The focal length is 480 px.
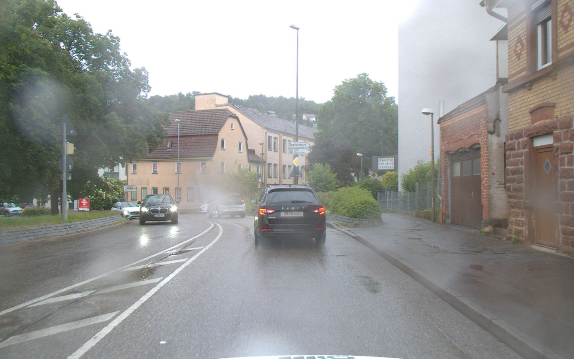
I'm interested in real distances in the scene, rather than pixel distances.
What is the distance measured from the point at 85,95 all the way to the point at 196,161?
31528 millimetres

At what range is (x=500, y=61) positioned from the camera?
13335mm

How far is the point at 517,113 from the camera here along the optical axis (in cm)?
1161

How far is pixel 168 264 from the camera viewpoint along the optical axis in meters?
9.17

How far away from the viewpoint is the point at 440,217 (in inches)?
679

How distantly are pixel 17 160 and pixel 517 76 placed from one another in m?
19.7

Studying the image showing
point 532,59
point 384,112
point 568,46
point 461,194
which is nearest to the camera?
point 568,46

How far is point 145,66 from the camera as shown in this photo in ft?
110

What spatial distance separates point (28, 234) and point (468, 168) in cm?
1304

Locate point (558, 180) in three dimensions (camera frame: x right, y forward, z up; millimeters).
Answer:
(5332, 9630, -75)

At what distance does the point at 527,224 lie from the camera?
1106cm

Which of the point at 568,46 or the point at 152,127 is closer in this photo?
the point at 568,46

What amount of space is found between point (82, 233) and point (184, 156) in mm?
42498

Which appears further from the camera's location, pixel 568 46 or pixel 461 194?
pixel 461 194

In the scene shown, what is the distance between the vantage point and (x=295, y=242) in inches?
427

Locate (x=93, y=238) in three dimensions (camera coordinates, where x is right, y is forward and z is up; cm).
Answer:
(-609, 1484, -182)

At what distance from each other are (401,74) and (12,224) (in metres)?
22.6

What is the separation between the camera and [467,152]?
50.1 feet

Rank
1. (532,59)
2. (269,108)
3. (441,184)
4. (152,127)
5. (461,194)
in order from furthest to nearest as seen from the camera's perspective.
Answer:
(152,127) → (269,108) → (441,184) → (461,194) → (532,59)

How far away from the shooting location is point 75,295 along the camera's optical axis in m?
6.51

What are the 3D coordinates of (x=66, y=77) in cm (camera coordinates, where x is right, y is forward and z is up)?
(-1258, 2692, 524)

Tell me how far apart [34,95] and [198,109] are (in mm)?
60445

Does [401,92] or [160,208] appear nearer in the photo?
[160,208]
